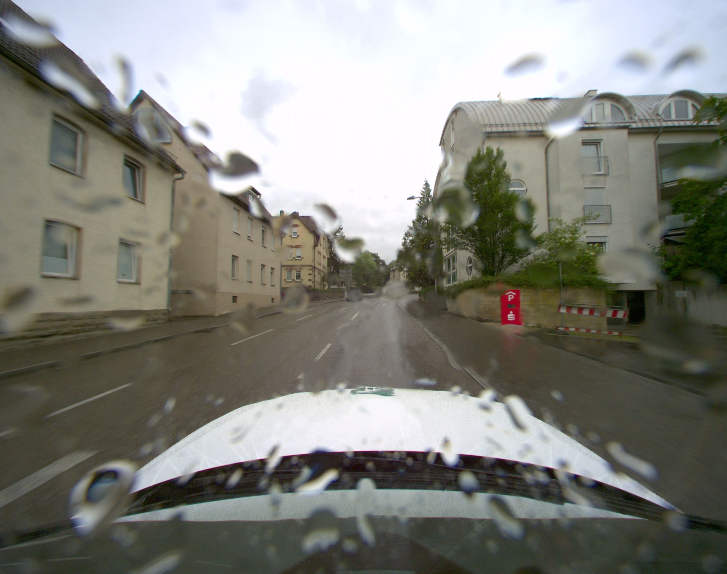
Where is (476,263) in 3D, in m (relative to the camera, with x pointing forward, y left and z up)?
(17.10, -6.79, 1.34)

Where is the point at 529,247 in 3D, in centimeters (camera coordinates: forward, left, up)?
(1349, -801, 183)

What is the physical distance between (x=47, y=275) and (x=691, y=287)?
26.4 m

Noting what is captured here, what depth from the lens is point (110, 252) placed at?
30.4 ft

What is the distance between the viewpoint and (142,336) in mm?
8566

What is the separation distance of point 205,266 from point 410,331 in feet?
40.6

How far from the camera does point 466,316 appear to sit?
13106 mm

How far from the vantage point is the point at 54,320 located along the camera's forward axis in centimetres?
759

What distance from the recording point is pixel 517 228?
42.3 ft

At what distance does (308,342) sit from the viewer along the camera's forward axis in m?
7.76

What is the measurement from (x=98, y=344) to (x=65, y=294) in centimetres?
208

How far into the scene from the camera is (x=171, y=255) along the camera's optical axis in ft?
38.8

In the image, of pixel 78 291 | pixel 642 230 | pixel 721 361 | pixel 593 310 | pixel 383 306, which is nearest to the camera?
pixel 78 291

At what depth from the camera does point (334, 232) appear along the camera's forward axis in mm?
56206

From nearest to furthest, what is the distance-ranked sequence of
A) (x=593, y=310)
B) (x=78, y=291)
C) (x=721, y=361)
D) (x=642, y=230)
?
(x=78, y=291) < (x=593, y=310) < (x=721, y=361) < (x=642, y=230)

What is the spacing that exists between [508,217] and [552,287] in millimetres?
3699

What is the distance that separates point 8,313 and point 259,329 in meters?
6.13

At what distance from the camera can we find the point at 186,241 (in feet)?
50.8

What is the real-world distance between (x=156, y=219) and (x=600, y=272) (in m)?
19.1

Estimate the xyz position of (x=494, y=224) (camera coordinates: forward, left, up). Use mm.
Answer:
(13264, -6142, 2958)

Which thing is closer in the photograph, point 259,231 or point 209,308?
point 209,308

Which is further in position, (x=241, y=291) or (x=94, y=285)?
(x=241, y=291)

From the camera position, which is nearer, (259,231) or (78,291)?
(78,291)
